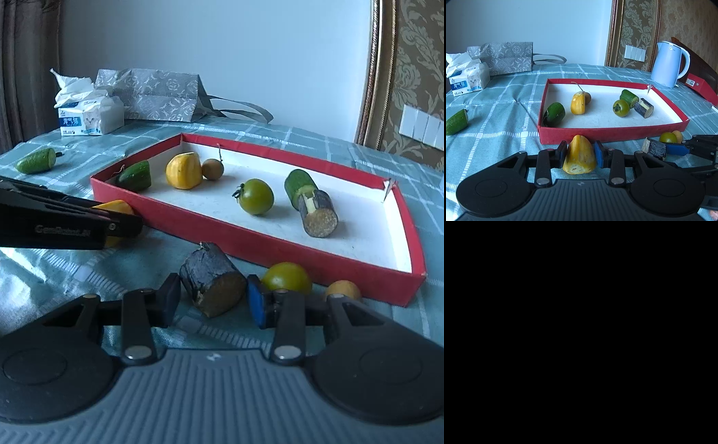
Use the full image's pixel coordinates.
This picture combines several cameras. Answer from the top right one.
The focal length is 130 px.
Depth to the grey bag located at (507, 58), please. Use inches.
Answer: 15.4 in.
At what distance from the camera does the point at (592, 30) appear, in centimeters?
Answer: 64.5 cm.
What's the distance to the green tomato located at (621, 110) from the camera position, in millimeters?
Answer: 235 mm.
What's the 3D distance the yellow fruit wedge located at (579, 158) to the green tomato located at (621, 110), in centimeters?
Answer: 14.6 cm.
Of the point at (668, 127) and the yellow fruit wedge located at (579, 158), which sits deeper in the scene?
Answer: The point at (668, 127).
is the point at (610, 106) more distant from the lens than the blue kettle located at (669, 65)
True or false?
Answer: False.
